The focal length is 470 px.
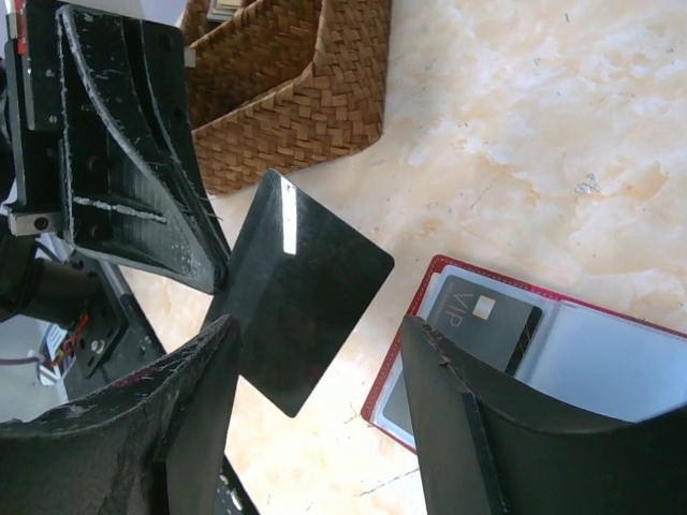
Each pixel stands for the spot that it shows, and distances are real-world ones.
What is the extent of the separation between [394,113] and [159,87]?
0.187m

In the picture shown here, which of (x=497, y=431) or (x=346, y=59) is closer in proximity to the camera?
(x=497, y=431)

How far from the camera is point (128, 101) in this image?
7.29 inches

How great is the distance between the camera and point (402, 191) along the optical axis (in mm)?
311

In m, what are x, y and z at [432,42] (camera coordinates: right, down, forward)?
(0.065, -0.159, 0.344)

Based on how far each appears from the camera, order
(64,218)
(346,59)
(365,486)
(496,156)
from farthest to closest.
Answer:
(346,59)
(496,156)
(365,486)
(64,218)

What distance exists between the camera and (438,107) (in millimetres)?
318

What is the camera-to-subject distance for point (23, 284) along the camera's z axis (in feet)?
1.433

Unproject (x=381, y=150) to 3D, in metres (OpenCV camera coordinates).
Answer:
(0.027, -0.077, 0.335)

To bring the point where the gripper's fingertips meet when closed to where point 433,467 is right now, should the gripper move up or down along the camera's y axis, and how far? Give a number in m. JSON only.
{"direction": "down", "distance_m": 0.028}

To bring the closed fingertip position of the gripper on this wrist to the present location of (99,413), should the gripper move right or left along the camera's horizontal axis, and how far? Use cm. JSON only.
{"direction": "left", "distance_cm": 3.2}

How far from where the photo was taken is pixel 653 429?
0.134 feet

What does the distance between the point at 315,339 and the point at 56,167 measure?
147 millimetres

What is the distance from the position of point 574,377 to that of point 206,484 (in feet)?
0.536

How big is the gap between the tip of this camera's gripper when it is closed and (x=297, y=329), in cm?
1.7

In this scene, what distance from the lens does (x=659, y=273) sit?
0.208m

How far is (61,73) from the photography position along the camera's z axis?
182mm

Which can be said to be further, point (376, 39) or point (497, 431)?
point (376, 39)

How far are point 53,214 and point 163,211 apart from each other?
0.059 metres

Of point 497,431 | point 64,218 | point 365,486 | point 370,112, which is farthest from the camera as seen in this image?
point 370,112

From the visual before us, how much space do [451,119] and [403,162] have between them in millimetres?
42

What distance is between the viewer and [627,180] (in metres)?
0.229

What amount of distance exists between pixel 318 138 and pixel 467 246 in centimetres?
13.7

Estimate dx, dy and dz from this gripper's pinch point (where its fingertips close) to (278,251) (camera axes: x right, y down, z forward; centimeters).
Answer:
(-1.6, -2.3, 1.0)

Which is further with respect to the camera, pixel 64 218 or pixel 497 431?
pixel 64 218

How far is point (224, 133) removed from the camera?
0.341 m

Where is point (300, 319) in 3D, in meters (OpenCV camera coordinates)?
(-0.015, 0.021, 0.160)
